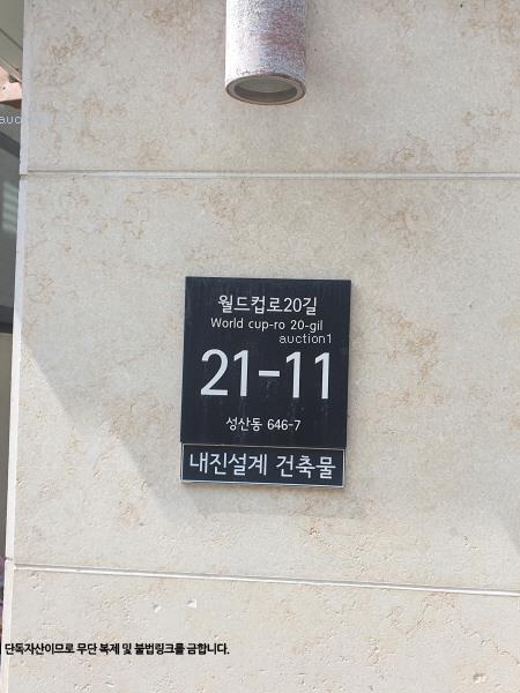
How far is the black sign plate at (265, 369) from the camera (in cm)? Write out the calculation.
Edge pixels: (265, 279), (265, 484)
True size ≈ 30.8 cm
Size in the image = 484 − 279 = 205 px
Focal length ≈ 690 px
Depth = focal length × true size / size in the image = 690 × 30.8 / 205 = 103.7 cm
